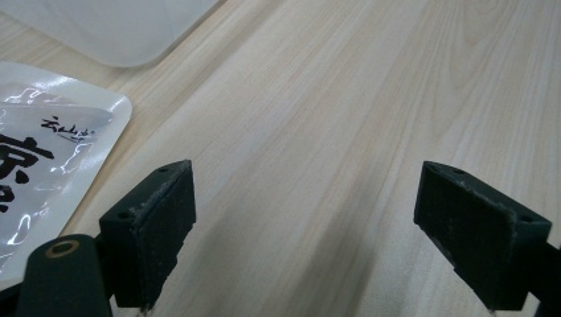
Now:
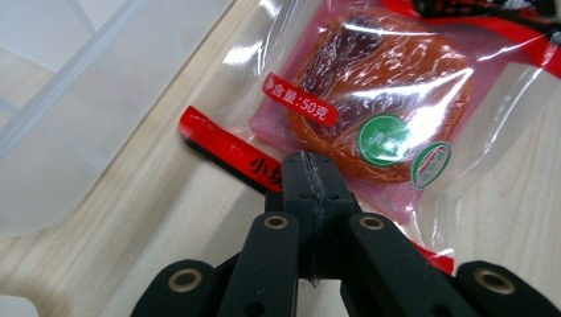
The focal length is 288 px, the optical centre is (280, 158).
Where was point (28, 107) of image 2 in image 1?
out of view
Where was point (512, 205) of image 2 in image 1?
[463, 94]
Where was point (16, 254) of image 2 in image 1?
[115, 85]
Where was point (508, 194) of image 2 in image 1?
[461, 88]
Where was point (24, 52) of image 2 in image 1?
out of view
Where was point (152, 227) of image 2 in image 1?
[202, 80]
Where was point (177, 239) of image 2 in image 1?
[218, 88]
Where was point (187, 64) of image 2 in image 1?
out of view
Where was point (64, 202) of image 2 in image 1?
[152, 46]
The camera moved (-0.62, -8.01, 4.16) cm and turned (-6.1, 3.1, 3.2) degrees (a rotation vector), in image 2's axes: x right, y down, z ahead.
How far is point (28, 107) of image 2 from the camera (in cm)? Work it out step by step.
Same point in image 1: out of view, so can't triangulate
Estimated depth ~ 6.1 cm
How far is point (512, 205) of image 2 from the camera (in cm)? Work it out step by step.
Same point in image 1: (463, 94)
Lens distortion: small
With the camera's turn undone = (463, 94) rotated by (6.1, -3.1, -3.2) degrees = (442, 54)
Shift in y = 54 - 205 = -151 px
Pixels from centre = 54 - 158 = -104 px
Depth = (focal length * move down - pixels from centre * move ahead) / shift = (288 * (-8.01) - (-104) * 4.16) / (-151) = (-2306.88 - (-432.64)) / (-151) = -1874.24 / (-151) = 12.4 cm
